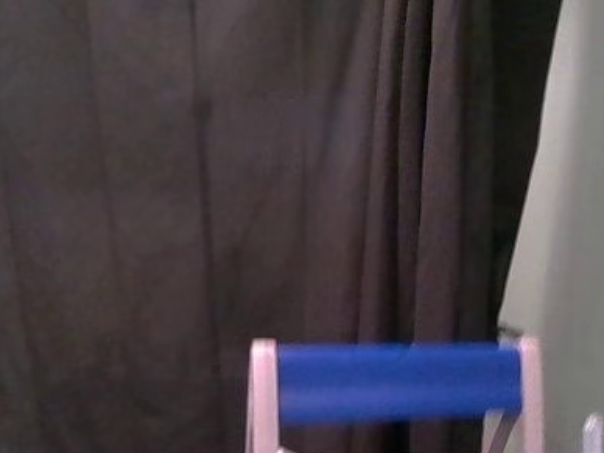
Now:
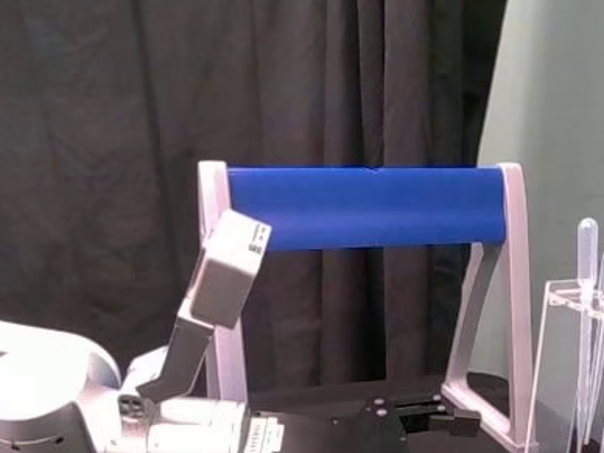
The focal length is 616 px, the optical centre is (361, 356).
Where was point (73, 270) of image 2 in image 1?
[123, 375]
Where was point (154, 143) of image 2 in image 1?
[207, 267]
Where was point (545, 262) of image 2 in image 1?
[567, 389]
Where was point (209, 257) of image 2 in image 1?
out of view
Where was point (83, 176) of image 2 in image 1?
[140, 293]
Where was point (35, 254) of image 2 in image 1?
[90, 359]
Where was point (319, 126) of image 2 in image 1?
[358, 261]
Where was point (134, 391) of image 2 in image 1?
out of view
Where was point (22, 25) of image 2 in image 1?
[101, 163]
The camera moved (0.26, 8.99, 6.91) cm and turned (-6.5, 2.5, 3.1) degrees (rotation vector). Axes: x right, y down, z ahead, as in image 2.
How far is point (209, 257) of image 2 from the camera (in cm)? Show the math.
In image 1: out of view, so can't triangulate
Depth by eye ≈ 26.9 cm
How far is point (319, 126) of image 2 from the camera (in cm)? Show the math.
In image 1: (358, 261)
Lens distortion: small
With the camera's turn undone = (358, 261) rotated by (6.5, -2.5, -3.1) degrees = (323, 189)
Shift in y = 189 - 126 = 63 px
Pixels from centre = 189 - 356 = -167 px
Depth = (focal length × move down - pixels from centre × move ahead) / shift = (616 × 8.99 - (-167) × 6.91) / 63 = (5537.84 - (-1153.97)) / 63 = 6691.81 / 63 = 106.2 cm
